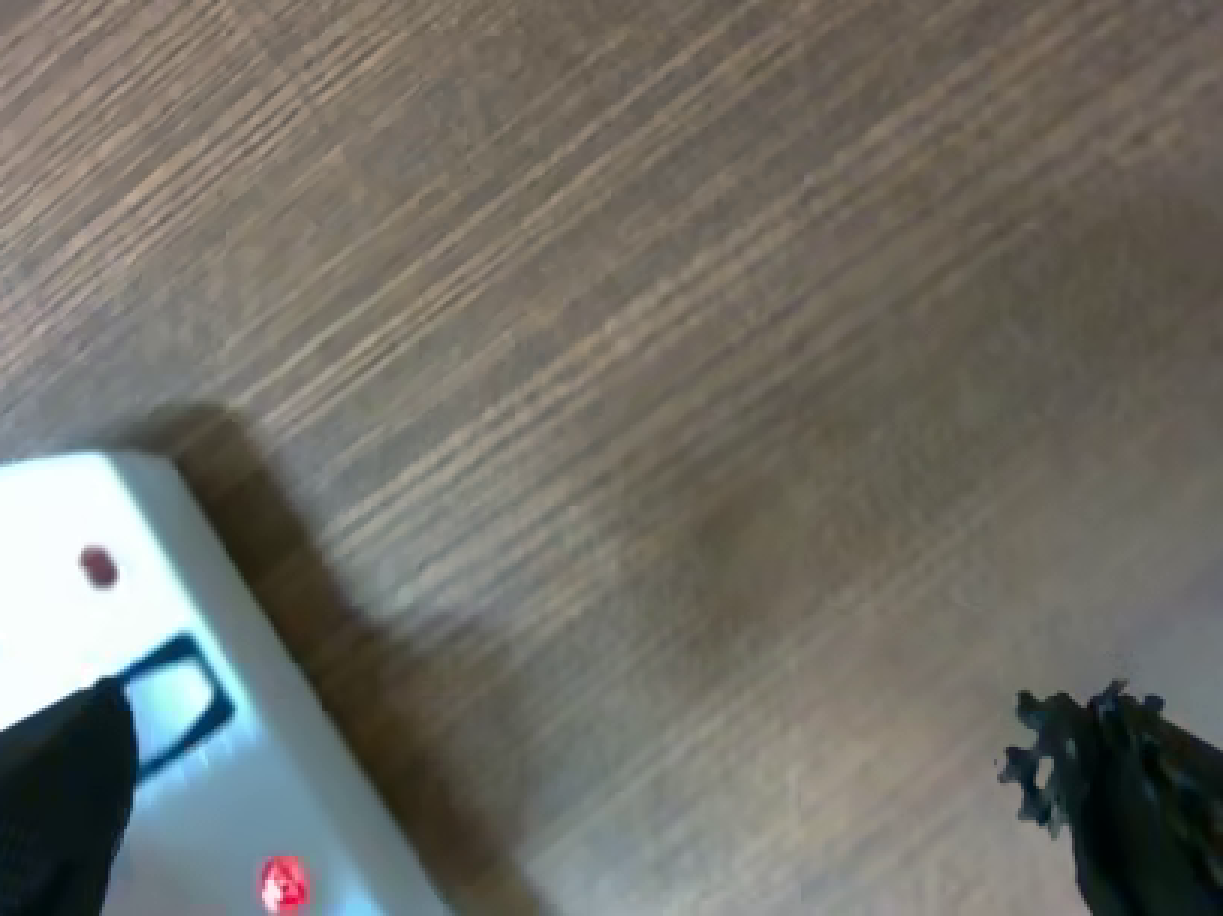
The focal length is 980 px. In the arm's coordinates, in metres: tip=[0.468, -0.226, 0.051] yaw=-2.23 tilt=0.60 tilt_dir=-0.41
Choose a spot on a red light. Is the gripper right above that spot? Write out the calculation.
Red light: pixel (287, 884)
Where the gripper would land: (664, 665)
Offset right in the picture ~ -0.051 m
Offset up in the picture ~ -0.028 m
Picture right, in the arm's axes = (cos(yaw), sin(yaw)) = (cos(-2.23), sin(-2.23)) = (-0.612, -0.790)
Picture up, in the arm's axes = (-sin(yaw), cos(yaw)) = (0.790, -0.612)
Move = offset right * picture right + offset up * picture up = -0.051 * (-0.612, -0.790) + (-0.028) * (0.790, -0.612) = (0.009, 0.057) m
Goal = tip + move = (0.468, -0.226) + (0.009, 0.057) = (0.477, -0.169) m
Length of the move = sqrt(0.009**2 + 0.057**2) = 0.058 m
Lined up (within 0.02 m)? 0.058 >= 0.02, so no
